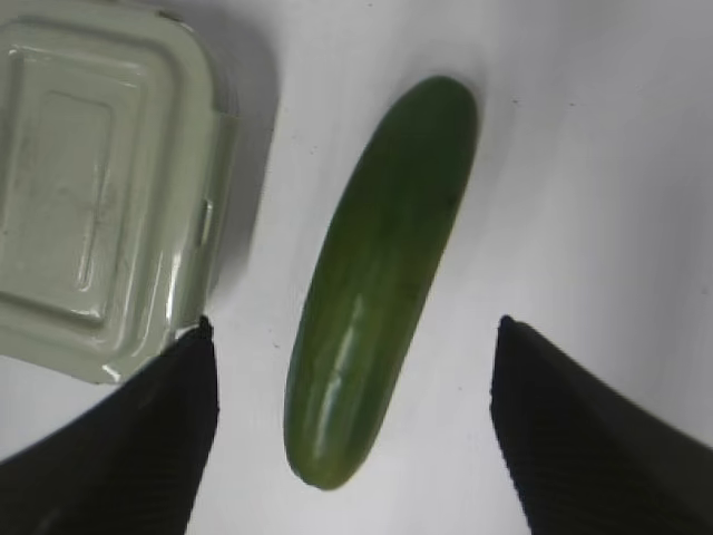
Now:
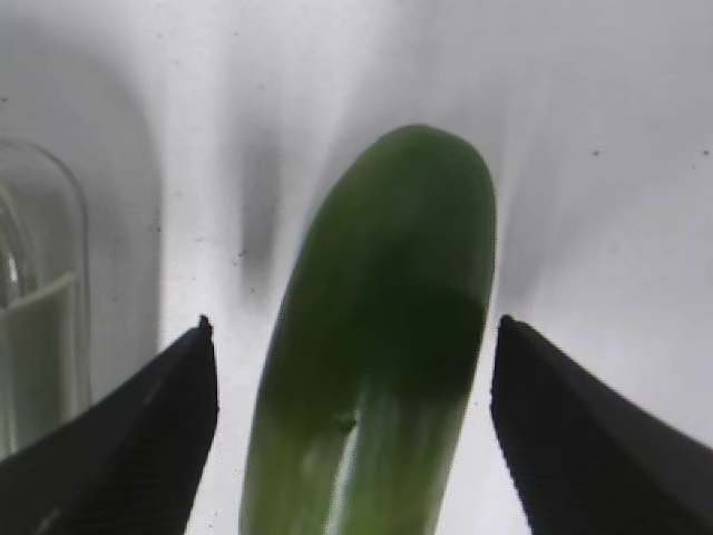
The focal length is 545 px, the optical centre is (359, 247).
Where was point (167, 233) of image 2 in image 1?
[276, 133]
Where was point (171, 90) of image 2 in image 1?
[292, 52]
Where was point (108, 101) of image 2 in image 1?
[257, 56]
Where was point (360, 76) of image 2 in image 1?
[396, 50]
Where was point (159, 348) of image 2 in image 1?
[258, 204]
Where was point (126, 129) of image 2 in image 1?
[264, 72]
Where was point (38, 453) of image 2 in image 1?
on the gripper
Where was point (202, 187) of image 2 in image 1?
[300, 107]
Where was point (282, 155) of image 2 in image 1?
[348, 91]
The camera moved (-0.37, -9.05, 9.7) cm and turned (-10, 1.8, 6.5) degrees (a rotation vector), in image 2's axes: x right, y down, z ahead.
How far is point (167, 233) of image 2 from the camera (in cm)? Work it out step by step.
Match in image 1: (276, 133)
Lens distortion: small
Without the rotation = (276, 133) rotated by (10, -1.8, -6.5) degrees = (235, 40)
Parallax in y = 40 − 233 = -193 px
Pixels from centre = 40 − 247 = -207 px
Depth = (focal length × move down − pixels from centre × move ahead) ÷ parallax = (545 × (-9.05) − (-207) × 9.7) ÷ (-193) = (-4932.25 − (-2007.9)) ÷ (-193) = -2924.35 ÷ (-193) = 15.2 cm
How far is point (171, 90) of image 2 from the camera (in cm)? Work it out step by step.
Match in image 1: (292, 52)
Lens distortion: small
Without the rotation = (292, 52) rotated by (10, -1.8, -6.5) degrees = (239, -54)
Parallax in y = -54 − 90 = -144 px
Pixels from centre = -54 − 247 = -301 px
Depth = (focal length × move down − pixels from centre × move ahead) ÷ parallax = (545 × (-9.05) − (-301) × 9.7) ÷ (-144) = (-4932.25 − (-2919.7)) ÷ (-144) = -2012.55 ÷ (-144) = 14.0 cm
